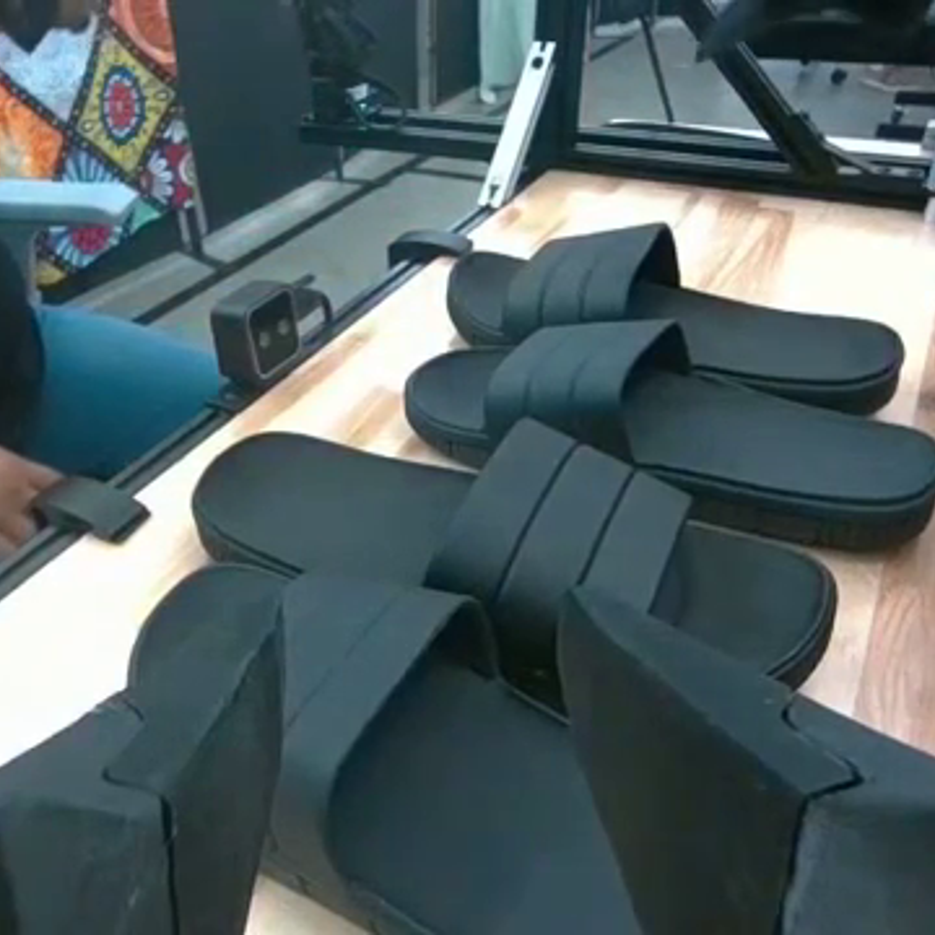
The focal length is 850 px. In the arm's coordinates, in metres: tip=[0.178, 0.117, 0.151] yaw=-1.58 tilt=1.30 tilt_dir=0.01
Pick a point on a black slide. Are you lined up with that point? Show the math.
Black slide: at (819, 359)
Going straight down, the gripper lands: below the image
Offset right in the image ≈ 0.220 m
Offset up in the image ≈ 0.301 m
Image right, in the arm's axes = (cos(yaw), sin(yaw)) = (cos(-1.58), sin(-1.58)) = (-0.009, -1.000)
Image up, in the arm's axes = (-sin(yaw), cos(yaw)) = (1.000, -0.009)
Move = offset right · image right + offset up · image up = 0.220 · (-0.009, -1.000) + 0.301 · (1.000, -0.009) = (0.299, -0.223) m
New position = tip + move = (0.178, 0.117) + (0.299, -0.223) = (0.477, -0.106) m
Distance to move = √(0.299² + (-0.223)²) = 0.373 m
Lined up (within 0.02 m)? 0.373 ≥ 0.02, so no
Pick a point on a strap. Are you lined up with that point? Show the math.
Strap: at (570, 286)
Going straight down, the gripper lands: below the image
Offset right in the image ≈ 0.103 m
Offset up in the image ≈ 0.352 m
Image right, in the arm's axes = (cos(yaw), sin(yaw)) = (cos(-1.58), sin(-1.58)) = (-0.009, -1.000)
Image up, in the arm's axes = (-sin(yaw), cos(yaw)) = (1.000, -0.009)
Move = offset right · image right + offset up · image up = 0.103 · (-0.009, -1.000) + 0.352 · (1.000, -0.009) = (0.351, -0.106) m
New position = tip + move = (0.178, 0.117) + (0.351, -0.106) = (0.529, 0.011) m
Distance to move = √(0.351² + (-0.106)²) = 0.367 m
Lined up (within 0.02 m)? 0.367 ≥ 0.02, so no
